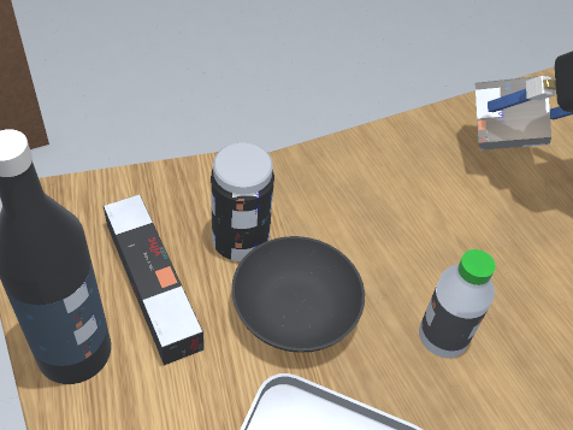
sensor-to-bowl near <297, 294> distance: 781 mm.
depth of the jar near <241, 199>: 715 mm.
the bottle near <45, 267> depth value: 554 mm.
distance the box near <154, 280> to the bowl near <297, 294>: 154 mm.
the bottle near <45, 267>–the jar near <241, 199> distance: 223 mm.
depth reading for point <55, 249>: 554 mm.
